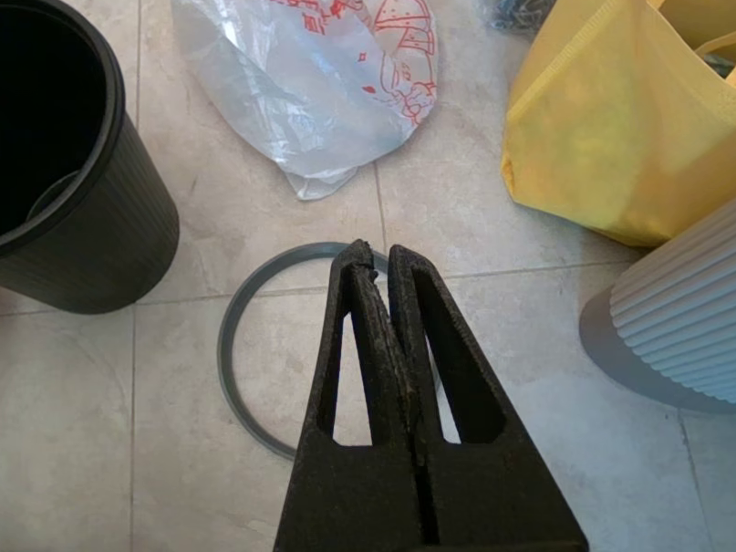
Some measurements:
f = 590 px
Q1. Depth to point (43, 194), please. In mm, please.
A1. The estimated depth of point (43, 194) from the camera is 627 mm.

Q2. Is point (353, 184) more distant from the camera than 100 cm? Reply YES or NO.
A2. NO

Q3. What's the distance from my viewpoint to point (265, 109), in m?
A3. Relative to the camera, point (265, 109) sits at a depth of 0.621 m.

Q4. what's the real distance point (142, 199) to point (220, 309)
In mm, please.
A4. As the crow flies, point (142, 199) to point (220, 309) is 182 mm.

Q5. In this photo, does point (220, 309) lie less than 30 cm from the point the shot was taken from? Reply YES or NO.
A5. NO

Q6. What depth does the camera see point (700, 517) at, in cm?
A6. The camera is separated from point (700, 517) by 62.7 cm.

